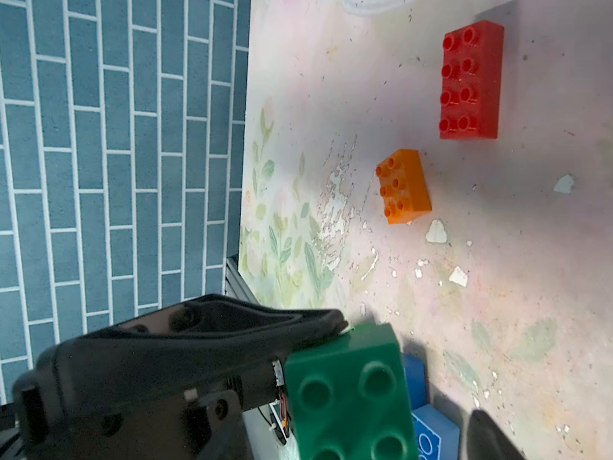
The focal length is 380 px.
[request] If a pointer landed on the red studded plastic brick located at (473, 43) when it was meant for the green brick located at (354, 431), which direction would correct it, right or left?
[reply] left
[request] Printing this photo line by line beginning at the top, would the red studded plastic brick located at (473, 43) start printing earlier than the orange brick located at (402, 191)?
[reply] yes
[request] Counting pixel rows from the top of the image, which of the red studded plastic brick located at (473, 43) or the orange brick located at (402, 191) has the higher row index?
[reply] the orange brick
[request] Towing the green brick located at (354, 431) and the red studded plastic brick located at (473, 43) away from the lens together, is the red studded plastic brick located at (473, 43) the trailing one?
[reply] no
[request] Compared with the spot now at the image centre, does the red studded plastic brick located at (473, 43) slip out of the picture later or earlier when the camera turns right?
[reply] later
